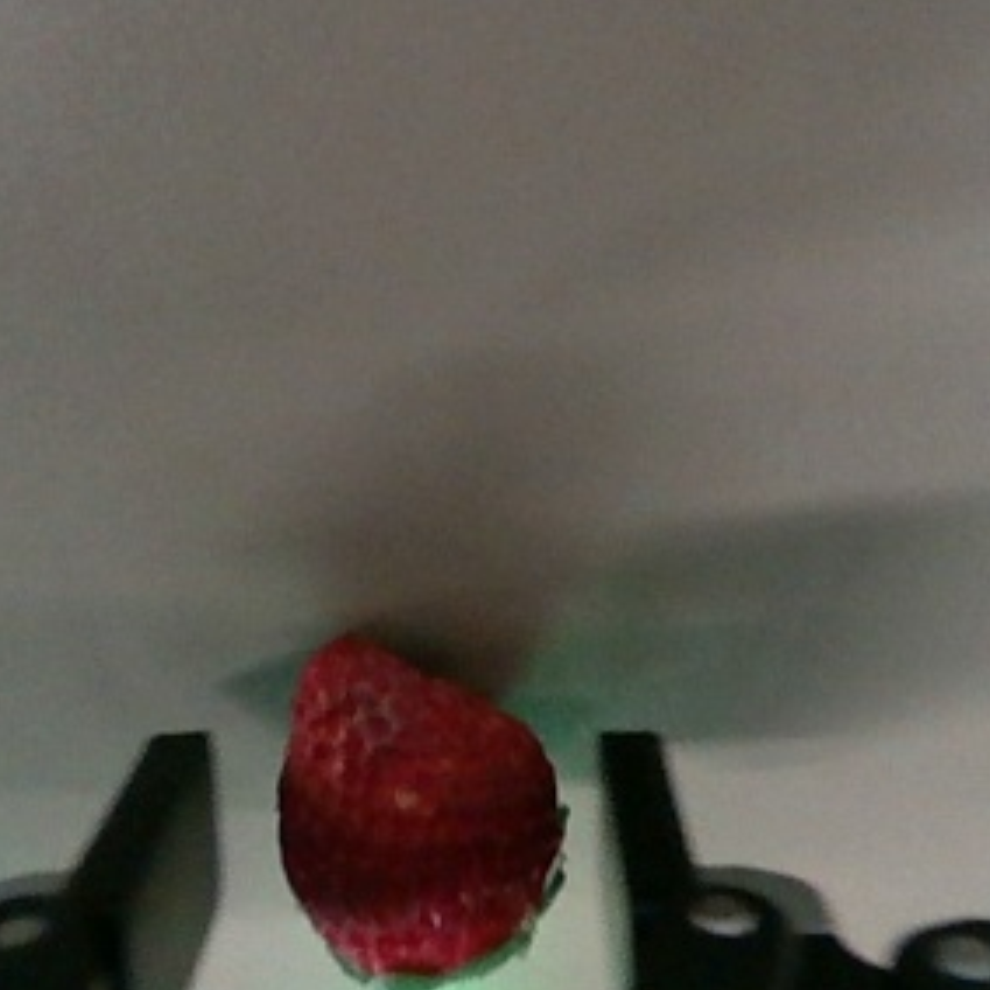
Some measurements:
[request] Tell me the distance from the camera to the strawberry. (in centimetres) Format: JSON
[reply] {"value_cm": 13.2}
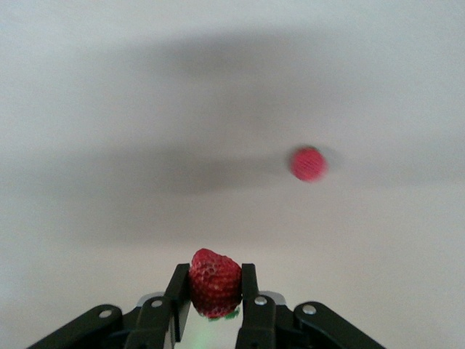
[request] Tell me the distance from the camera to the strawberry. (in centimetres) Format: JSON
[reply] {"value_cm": 13.6}
